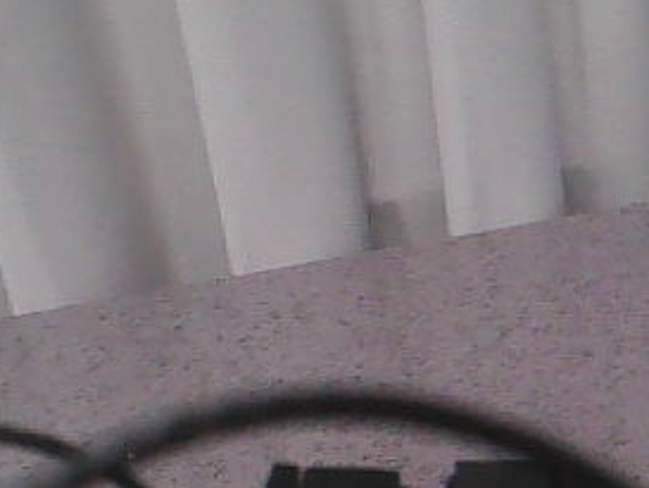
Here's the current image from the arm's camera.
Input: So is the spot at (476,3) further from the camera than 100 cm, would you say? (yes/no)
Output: No
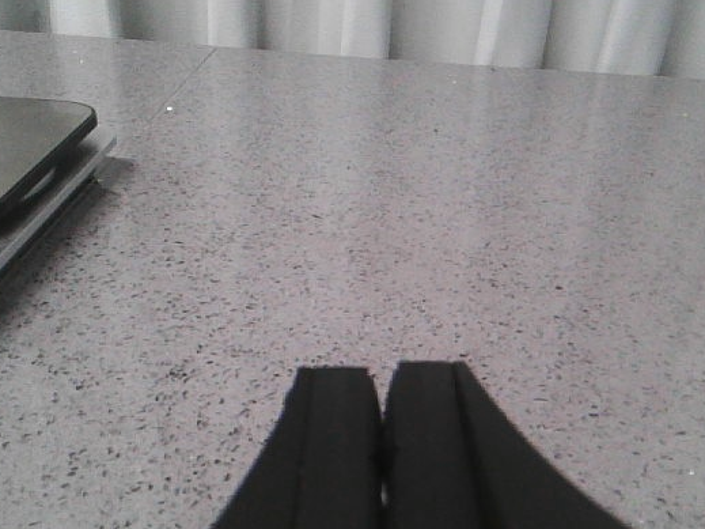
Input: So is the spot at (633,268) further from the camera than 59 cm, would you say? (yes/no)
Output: No
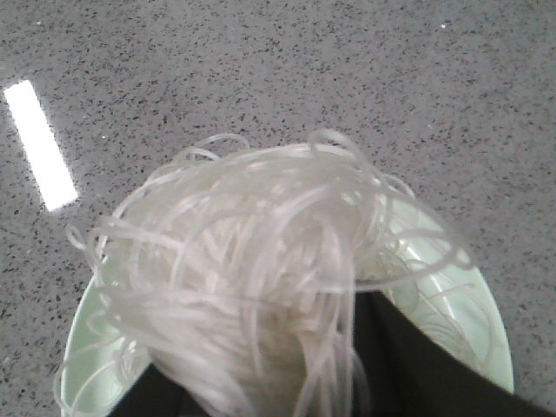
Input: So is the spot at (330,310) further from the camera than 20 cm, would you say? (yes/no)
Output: No
